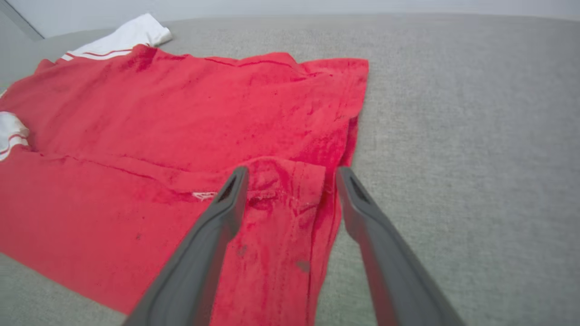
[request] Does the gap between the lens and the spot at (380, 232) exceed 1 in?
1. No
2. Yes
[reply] 2.
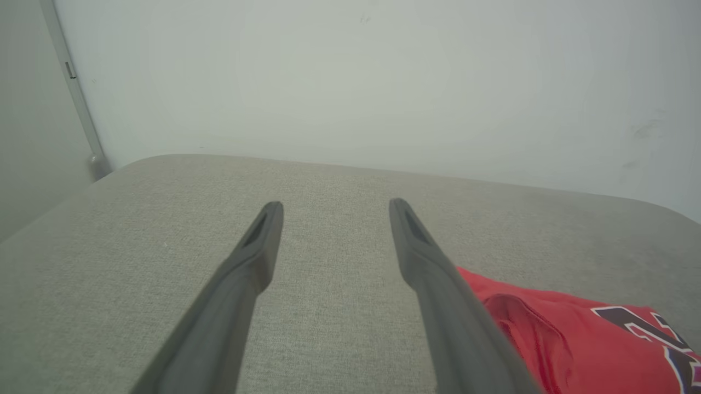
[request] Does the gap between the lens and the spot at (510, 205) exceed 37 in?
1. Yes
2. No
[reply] 2.
